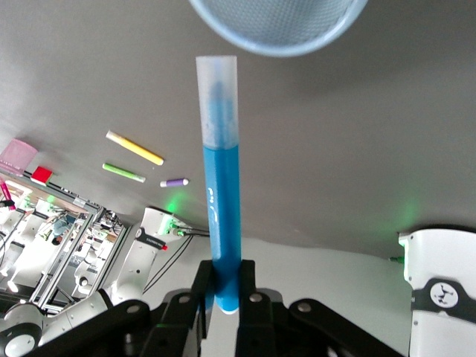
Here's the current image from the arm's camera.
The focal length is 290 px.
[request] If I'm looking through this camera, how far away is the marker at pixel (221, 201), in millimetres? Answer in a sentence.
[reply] From the lens, the marker at pixel (221, 201) is about 134 millimetres away.
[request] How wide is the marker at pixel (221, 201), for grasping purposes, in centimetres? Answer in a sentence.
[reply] The estimated width of the marker at pixel (221, 201) is 1.6 centimetres.
